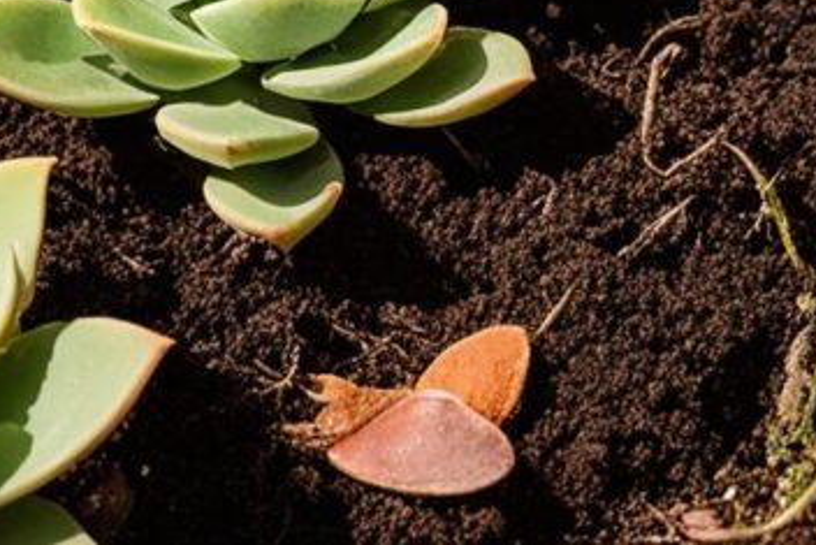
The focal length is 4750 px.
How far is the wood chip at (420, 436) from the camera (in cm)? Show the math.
Endpoints: (325, 452), (515, 452)
Physical size ≈ 2.4 cm
Size in the image = 515 - 325 = 190 px
Depth = focal length × physical size / size in the image = 4750 × 2.4 / 190 = 60.0 cm
